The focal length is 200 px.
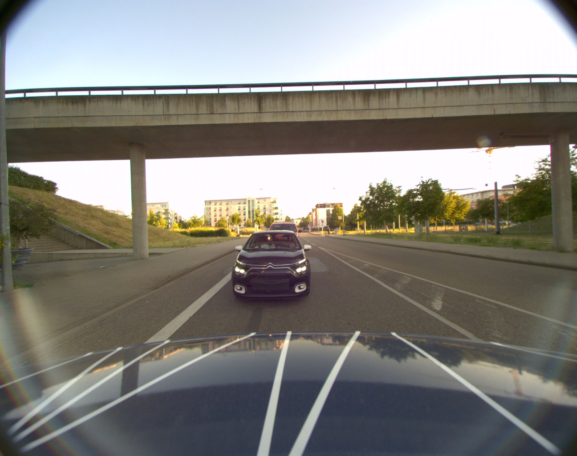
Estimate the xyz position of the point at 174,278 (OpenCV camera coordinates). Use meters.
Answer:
(-3.67, 1.53, 6.46)

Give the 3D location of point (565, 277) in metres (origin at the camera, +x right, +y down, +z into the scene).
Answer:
(8.58, 1.45, 6.29)

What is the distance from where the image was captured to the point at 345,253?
12.5 m

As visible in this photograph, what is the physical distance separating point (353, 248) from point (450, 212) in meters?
41.3

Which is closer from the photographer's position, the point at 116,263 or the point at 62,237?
the point at 116,263

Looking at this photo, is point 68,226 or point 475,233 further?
point 475,233

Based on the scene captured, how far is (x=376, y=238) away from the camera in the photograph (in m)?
23.6

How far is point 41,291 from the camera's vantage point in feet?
17.5

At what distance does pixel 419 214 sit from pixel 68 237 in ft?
97.0

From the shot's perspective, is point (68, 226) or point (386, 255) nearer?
point (386, 255)

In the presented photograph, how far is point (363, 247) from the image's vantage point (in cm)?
1610

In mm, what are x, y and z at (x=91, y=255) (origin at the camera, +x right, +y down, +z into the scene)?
(-11043, 1426, 11278)

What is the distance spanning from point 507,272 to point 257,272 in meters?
8.78

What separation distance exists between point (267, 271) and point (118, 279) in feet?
18.6

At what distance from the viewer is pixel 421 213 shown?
20311mm

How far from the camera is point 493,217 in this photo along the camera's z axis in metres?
28.2

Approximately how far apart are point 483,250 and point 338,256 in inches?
341

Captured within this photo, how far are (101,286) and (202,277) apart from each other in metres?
2.61

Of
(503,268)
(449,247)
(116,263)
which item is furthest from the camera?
(449,247)

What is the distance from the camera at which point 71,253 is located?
41.3 feet

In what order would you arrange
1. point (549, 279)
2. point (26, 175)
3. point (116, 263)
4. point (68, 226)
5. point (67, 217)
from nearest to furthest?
point (549, 279), point (116, 263), point (68, 226), point (67, 217), point (26, 175)

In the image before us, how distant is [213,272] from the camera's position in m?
7.73

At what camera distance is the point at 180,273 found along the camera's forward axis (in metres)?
7.06
